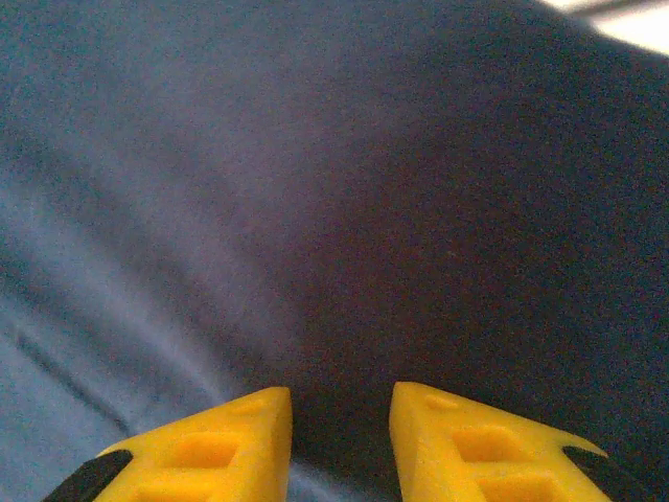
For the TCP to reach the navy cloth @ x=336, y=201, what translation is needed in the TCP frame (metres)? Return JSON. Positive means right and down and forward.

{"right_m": -0.002, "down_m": -0.042, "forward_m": 0.020}

